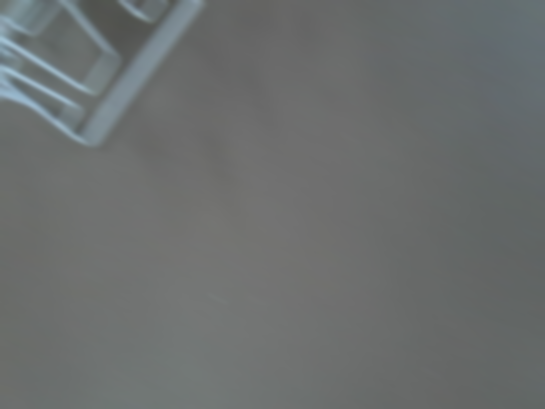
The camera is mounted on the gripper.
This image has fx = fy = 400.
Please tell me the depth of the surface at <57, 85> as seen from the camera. ~38.3 centimeters
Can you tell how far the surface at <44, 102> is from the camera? ~38.3 centimeters
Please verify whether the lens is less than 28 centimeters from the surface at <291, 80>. No
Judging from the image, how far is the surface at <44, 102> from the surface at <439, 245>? ~40.6 centimeters
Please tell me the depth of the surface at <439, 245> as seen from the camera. ~38.0 centimeters
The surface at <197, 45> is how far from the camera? ~37.9 centimeters
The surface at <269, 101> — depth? ~38.0 centimeters
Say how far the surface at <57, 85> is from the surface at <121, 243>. ~16.5 centimeters
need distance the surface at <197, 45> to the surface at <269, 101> ~8.7 centimeters
